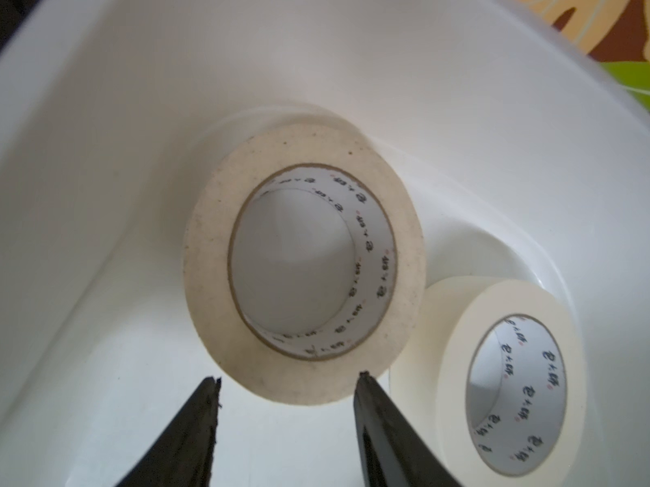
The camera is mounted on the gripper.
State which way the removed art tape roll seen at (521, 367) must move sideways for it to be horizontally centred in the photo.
left
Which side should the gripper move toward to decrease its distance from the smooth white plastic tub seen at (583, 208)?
right
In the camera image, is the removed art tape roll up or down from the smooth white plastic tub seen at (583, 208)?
down
